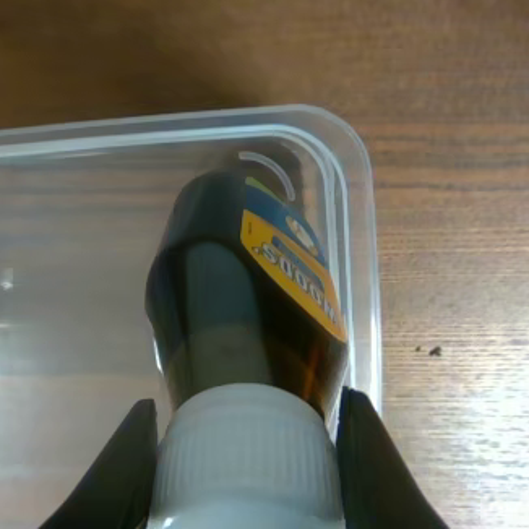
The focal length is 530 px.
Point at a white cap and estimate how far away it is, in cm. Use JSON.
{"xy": [247, 474], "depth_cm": 6.7}
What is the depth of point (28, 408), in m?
0.28
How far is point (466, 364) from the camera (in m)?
0.25
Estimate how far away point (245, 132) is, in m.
0.24
